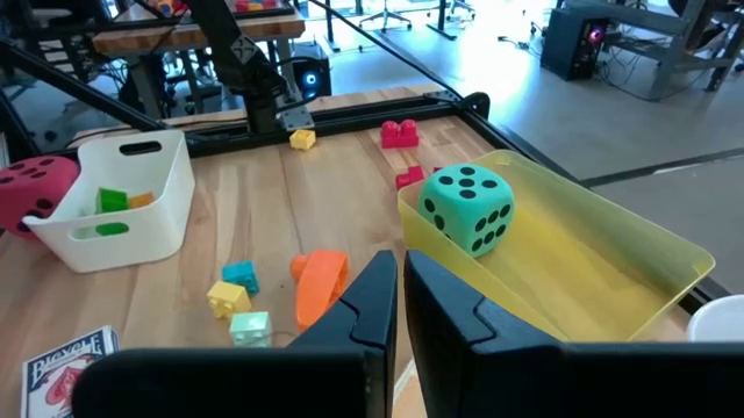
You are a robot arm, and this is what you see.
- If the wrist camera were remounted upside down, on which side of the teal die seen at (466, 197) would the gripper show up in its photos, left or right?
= right
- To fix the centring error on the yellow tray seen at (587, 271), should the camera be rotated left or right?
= right
